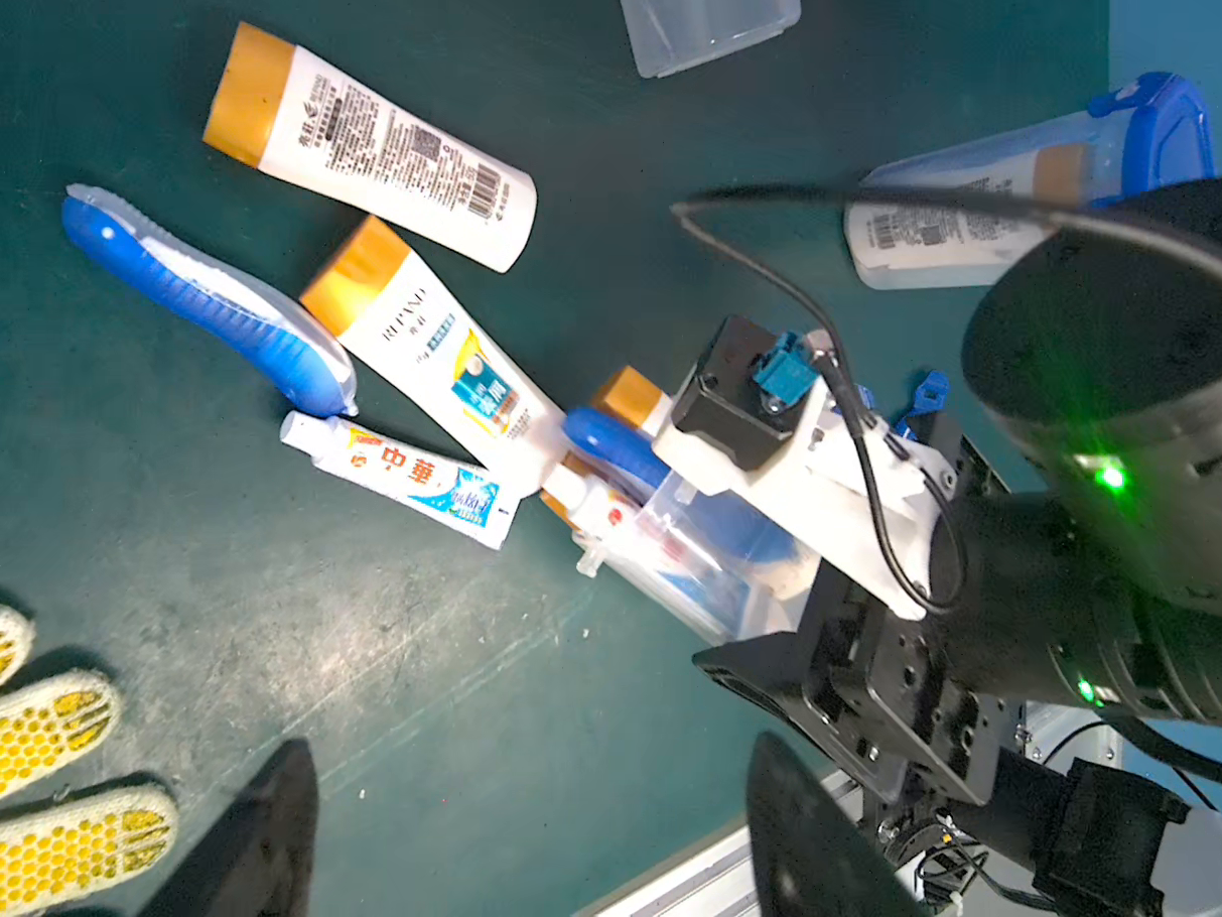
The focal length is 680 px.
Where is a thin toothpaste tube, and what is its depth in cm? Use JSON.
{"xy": [402, 479], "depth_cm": 25.9}
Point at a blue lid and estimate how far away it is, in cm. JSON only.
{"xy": [1172, 136], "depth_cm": 29.6}
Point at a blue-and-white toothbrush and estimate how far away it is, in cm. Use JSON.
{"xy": [204, 298], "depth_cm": 21.9}
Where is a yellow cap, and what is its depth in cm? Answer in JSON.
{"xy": [249, 94], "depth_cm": 21.6}
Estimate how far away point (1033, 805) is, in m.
0.42
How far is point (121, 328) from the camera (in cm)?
22.1
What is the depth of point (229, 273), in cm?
22.1
